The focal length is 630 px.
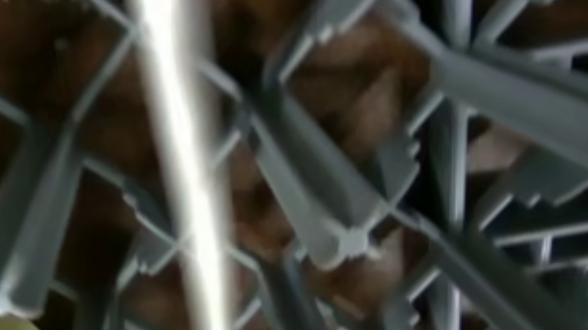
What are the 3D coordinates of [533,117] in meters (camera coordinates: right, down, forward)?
(0.047, -0.009, 0.141)

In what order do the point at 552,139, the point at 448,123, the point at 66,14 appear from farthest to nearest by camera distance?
the point at 448,123 > the point at 66,14 > the point at 552,139

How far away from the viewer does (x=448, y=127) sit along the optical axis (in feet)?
0.586

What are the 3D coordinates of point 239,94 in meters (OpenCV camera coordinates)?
(-0.015, -0.018, 0.163)

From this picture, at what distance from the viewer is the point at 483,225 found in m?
0.190

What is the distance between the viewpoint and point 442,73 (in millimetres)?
171

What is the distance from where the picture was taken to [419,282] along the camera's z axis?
19.5cm

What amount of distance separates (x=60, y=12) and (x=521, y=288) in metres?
0.135

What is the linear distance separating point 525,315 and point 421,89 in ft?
0.207

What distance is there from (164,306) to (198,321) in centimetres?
1.2

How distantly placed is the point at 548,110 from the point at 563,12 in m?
0.051

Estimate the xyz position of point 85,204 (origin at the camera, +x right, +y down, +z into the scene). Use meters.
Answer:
(-0.060, 0.011, 0.172)

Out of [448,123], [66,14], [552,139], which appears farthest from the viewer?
[448,123]

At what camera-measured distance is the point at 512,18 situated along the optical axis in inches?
6.68

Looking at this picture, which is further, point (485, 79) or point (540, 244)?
point (540, 244)

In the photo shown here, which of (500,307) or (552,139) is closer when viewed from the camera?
(552,139)

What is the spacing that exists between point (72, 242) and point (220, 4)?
8.0 cm

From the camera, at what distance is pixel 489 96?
0.156 metres

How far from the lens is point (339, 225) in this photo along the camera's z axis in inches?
4.29

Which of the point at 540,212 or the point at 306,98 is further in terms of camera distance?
the point at 540,212

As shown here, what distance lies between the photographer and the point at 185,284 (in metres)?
0.189

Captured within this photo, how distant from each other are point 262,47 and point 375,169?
4.4 cm

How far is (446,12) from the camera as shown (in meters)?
0.167
